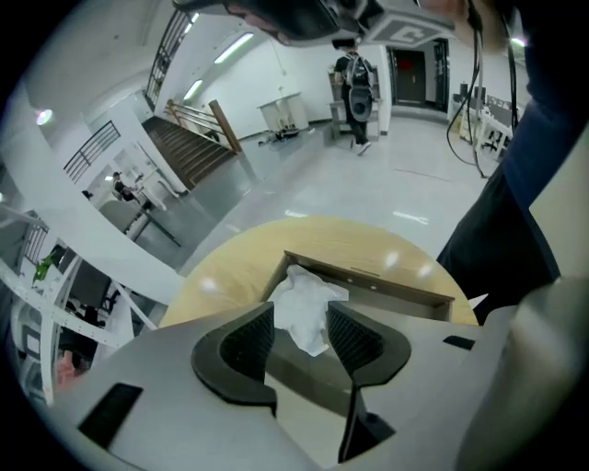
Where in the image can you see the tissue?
(308,303)

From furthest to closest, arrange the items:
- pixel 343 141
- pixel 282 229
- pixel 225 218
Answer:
1. pixel 343 141
2. pixel 225 218
3. pixel 282 229

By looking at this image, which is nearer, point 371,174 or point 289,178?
point 371,174

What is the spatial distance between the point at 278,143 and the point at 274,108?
1.042 m

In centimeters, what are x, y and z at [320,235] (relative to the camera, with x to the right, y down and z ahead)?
(4.2, 0.2, 25.7)

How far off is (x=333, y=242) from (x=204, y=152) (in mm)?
3741

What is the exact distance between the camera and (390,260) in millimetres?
192

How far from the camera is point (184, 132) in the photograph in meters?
2.596

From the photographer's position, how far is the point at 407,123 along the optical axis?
2.277 metres

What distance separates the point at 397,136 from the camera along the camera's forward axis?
191.8 cm

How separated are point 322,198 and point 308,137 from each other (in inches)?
53.83

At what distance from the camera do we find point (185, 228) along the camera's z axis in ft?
4.445

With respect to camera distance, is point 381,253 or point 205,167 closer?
point 381,253

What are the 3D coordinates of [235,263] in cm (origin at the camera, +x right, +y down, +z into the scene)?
(-13.0, 5.9, 27.0)

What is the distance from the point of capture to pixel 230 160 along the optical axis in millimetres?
2502

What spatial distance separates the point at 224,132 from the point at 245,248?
3379 mm

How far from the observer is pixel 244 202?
52.19 inches

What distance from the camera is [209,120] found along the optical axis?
7.547 feet
